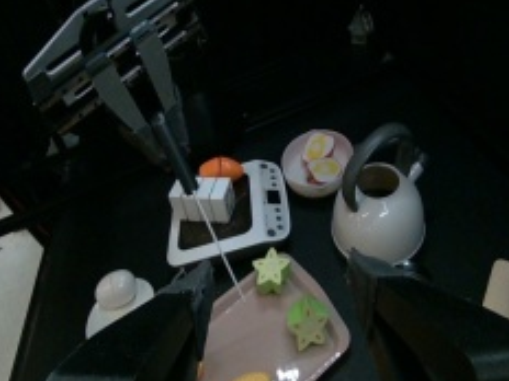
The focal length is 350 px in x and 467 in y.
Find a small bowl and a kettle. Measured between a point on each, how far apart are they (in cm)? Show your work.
Small bowl: pixel (292, 167), depth ~ 64.8 cm
Kettle: pixel (378, 206), depth ~ 46.6 cm
Gap across the image ~ 12.0 cm
Depth gap = 64.8 - 46.6 = 18.2 cm
Total distance = sqrt(gap across the image**2 + depth gap**2) = sqrt(12.0**2 + 18.2**2) = 21.8 cm
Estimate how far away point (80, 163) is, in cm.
85.2
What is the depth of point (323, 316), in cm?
43.2
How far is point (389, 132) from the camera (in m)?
0.479
